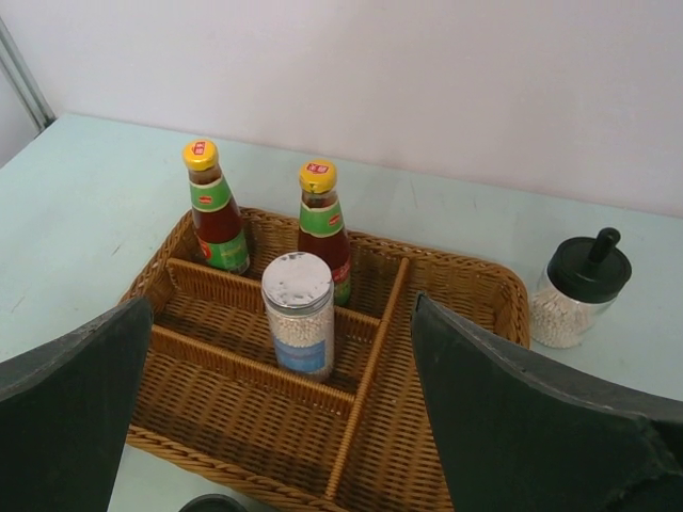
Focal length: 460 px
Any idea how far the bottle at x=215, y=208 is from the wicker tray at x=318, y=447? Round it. 25cm.
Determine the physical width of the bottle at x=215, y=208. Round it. 4cm.
